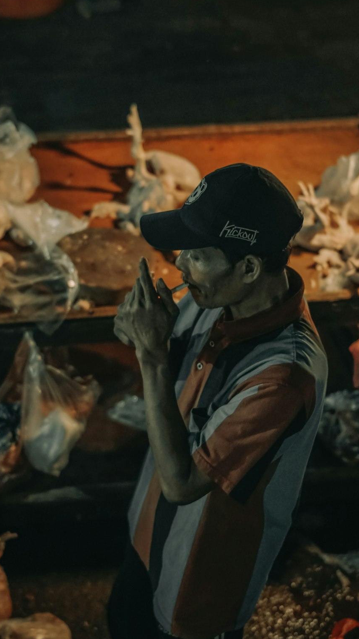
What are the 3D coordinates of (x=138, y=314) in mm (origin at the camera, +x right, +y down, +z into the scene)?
(-99, -12, 1757)

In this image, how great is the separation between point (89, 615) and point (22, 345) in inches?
46.6

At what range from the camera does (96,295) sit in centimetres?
293

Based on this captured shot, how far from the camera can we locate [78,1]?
7.78 meters

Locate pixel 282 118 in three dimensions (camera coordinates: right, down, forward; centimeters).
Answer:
(88, -172, 616)

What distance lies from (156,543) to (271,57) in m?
5.95

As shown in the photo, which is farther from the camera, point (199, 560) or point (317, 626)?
point (317, 626)

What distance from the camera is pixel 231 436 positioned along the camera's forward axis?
5.51 feet

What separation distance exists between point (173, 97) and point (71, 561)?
14.5ft

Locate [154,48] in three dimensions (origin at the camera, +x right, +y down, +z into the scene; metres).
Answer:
(-0.24, -2.68, 7.13)

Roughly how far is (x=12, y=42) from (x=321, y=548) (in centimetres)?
587

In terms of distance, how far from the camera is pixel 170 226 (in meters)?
1.78

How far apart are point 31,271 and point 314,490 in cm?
160

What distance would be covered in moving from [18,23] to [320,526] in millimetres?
6151

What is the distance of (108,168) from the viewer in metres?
3.64

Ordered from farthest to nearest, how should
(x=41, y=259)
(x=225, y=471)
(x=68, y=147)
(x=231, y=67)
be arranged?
(x=231, y=67), (x=68, y=147), (x=41, y=259), (x=225, y=471)

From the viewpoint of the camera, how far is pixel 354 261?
305 centimetres

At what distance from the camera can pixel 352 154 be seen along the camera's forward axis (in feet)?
11.5

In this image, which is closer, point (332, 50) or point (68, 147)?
point (68, 147)

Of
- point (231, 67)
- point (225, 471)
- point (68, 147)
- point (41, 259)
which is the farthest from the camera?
point (231, 67)

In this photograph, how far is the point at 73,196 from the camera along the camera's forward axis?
343 centimetres

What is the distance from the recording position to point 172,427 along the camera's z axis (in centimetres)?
174

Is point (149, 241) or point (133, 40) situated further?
point (133, 40)
